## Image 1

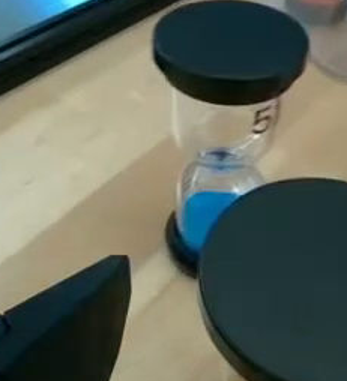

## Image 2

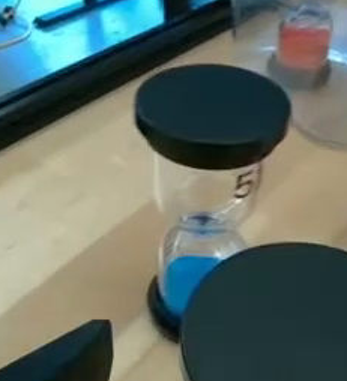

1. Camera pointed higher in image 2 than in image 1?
yes
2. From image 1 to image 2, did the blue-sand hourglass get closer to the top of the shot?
no
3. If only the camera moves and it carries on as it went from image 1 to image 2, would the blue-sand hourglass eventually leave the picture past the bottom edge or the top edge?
the bottom edge
